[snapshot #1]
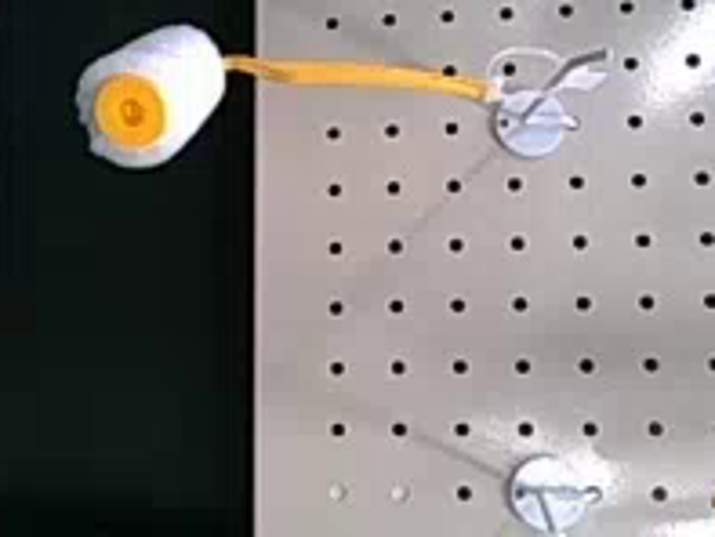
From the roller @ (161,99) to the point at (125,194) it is 15.0 centimeters.
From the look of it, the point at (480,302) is 37.8 centimeters from the camera.
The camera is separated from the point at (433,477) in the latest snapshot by 36.9 centimeters.
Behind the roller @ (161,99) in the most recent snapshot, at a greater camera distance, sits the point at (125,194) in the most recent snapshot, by 13.8 centimeters.
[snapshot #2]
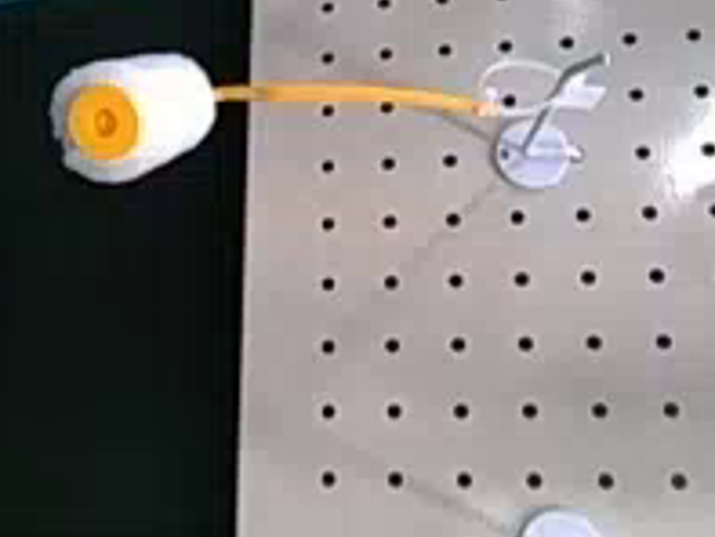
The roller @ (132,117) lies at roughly 26.1 centimeters from the camera.
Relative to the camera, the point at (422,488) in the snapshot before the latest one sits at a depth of 36.8 centimeters.
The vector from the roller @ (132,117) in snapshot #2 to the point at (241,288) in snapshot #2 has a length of 14.2 centimeters.
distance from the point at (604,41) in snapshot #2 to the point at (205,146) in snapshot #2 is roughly 20.4 centimeters
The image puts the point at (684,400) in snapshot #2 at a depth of 34.2 centimeters.
